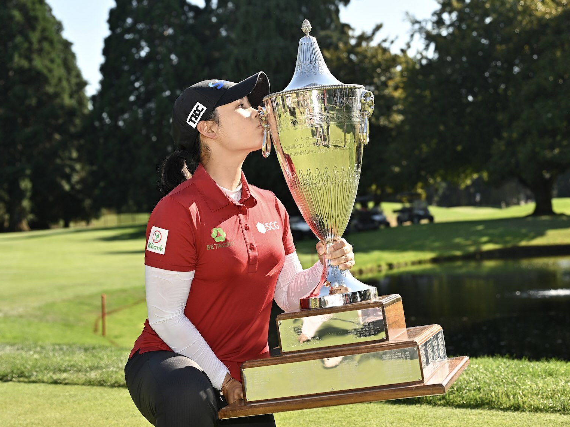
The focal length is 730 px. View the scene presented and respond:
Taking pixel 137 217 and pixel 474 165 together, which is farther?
pixel 137 217

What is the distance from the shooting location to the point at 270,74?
36.0 meters

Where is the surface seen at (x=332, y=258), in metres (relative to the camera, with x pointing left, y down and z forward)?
(-0.18, 0.17, 2.69)

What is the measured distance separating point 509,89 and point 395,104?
6.71 m

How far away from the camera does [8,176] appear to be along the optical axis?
47.7 meters

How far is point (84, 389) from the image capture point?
594 cm

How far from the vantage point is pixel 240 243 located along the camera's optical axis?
273cm

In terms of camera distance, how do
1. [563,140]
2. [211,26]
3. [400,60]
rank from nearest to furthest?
1. [563,140]
2. [400,60]
3. [211,26]

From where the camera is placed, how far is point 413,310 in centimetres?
1343

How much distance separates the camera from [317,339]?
2406 millimetres

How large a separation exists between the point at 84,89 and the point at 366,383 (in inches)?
2321

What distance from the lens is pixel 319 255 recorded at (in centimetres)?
292

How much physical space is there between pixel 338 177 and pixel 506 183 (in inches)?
2599

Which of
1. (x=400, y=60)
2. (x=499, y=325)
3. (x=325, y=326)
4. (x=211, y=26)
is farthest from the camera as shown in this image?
(x=211, y=26)

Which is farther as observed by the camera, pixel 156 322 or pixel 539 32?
pixel 539 32

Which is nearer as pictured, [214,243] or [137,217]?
[214,243]

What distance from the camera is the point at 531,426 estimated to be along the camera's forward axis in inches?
153

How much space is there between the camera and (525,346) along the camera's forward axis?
963cm

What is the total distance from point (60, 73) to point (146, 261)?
5214cm

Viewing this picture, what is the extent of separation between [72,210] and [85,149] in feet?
24.0

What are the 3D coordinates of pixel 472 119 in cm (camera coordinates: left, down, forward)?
(-896, -450, 3438)

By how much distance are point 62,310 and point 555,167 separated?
2548 cm

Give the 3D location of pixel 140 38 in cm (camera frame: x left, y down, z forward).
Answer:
(938, -1142, 4815)
